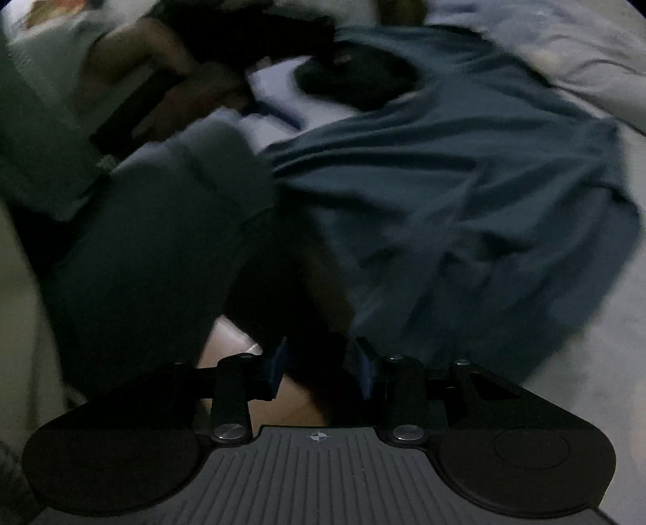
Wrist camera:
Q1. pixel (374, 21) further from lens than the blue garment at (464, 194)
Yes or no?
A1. Yes

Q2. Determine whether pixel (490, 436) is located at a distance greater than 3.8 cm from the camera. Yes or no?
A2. Yes

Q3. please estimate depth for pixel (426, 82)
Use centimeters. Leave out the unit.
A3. 42.5

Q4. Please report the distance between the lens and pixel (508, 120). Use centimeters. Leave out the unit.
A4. 33.0

